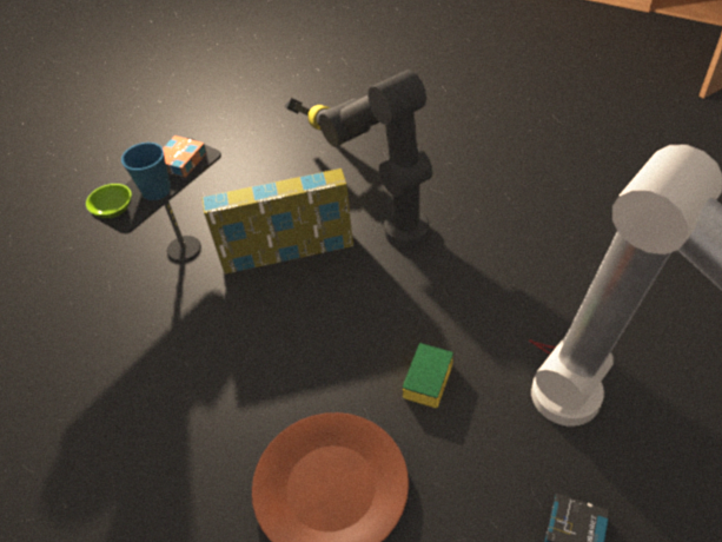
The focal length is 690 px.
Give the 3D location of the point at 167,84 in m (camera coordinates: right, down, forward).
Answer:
(-0.562, -0.544, 2.002)

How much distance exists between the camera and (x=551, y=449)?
1187 mm

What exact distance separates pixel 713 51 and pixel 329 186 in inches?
50.08

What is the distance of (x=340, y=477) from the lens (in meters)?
1.175

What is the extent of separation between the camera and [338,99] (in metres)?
1.898

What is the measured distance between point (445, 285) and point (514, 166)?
1.360 feet

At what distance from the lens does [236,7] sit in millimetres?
2271

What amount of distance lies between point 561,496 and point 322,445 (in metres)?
0.411

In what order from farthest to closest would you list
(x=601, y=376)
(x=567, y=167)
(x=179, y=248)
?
(x=567, y=167) > (x=179, y=248) > (x=601, y=376)

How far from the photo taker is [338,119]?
141.1 cm

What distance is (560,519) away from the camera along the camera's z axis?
108.0 centimetres

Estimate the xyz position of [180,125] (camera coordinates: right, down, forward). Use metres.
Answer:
(-0.489, -0.395, 1.868)

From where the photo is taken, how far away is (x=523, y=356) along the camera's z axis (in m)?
1.315

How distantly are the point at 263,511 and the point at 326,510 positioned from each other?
0.344 ft

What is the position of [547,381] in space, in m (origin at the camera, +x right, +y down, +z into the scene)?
(0.318, 0.188, 1.168)

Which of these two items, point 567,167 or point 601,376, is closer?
point 601,376

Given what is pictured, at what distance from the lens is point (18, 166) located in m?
1.797

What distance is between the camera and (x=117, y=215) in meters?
1.324

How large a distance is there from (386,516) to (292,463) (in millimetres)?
192

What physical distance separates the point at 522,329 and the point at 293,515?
22.19 inches

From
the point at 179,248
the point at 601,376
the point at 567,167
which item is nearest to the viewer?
the point at 601,376

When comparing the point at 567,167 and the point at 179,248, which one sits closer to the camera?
the point at 179,248
